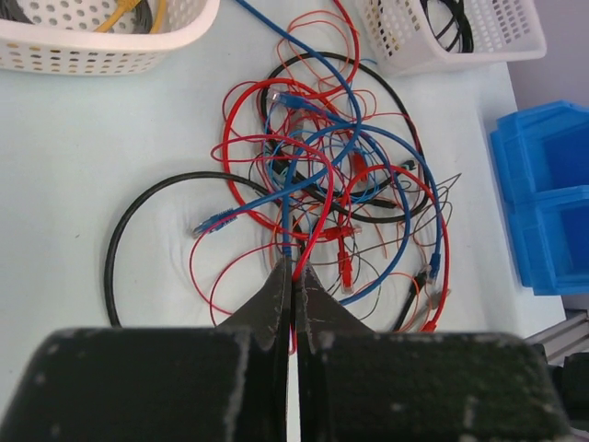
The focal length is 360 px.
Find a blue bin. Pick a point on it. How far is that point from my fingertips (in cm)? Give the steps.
Where the fingertips would meet: pixel (293, 266), depth: about 14.9 cm
Blue bin: pixel (540, 143), depth: about 74.6 cm
Ahead = object depth - fingertip depth = 74.6 - 14.9 = 59.7 cm
Right of the fingertips: about 51.1 cm
Down from the fingertips: about -18.6 cm
Straight-line distance = sqrt(ahead^2 + right^2 + down^2) = sqrt(59.7^2 + 51.1^2 + (-18.6)^2) = 80.8 cm
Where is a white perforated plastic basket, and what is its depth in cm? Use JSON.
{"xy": [508, 34], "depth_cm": 62.1}
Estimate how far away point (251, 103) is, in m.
0.383
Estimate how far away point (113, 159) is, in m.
0.300
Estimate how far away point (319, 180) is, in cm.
41.0
